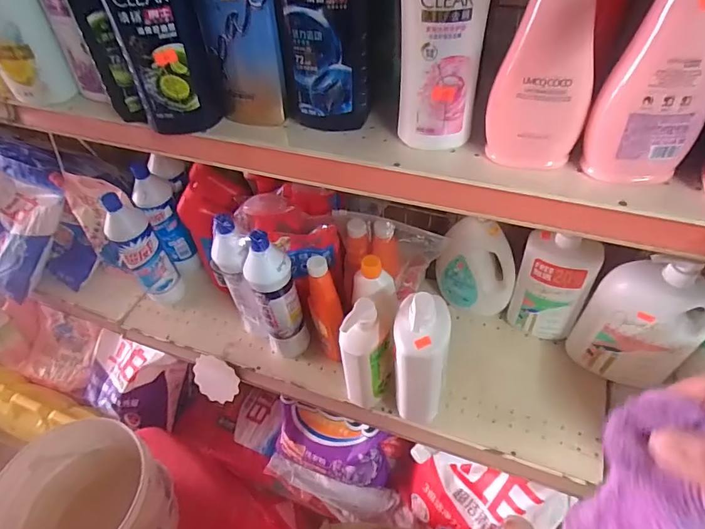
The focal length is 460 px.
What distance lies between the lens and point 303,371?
2.683ft

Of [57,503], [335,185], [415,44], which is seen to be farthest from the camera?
[57,503]

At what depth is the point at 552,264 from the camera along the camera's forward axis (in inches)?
26.98

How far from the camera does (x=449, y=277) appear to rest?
0.812 metres

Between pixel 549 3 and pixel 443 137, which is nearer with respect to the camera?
pixel 549 3

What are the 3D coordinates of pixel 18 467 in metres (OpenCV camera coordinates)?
(-0.478, 0.290, 0.652)

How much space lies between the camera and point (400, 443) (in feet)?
3.478

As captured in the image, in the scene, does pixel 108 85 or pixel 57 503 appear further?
pixel 57 503

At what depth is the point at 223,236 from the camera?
0.693m

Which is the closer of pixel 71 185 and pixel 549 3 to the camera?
pixel 549 3

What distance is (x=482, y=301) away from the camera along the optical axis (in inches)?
31.27

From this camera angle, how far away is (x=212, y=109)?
20.32 inches

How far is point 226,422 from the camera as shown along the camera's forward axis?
1.141 m

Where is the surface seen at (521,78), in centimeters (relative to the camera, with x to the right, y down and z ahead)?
(14.6, -16.1, 39.3)

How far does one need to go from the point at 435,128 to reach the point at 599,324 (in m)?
0.433

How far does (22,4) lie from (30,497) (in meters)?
0.668

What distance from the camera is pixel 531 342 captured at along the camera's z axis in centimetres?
80.7

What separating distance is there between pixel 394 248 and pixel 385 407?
262 millimetres

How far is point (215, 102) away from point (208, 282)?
48.5 centimetres

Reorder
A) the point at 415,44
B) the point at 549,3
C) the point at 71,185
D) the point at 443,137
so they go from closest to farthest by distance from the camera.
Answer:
1. the point at 549,3
2. the point at 415,44
3. the point at 443,137
4. the point at 71,185

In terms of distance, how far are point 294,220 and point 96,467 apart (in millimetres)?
525

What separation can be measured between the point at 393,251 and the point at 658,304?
381 millimetres

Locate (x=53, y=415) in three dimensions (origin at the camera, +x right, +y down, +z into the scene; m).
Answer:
(-0.731, 0.368, 1.113)
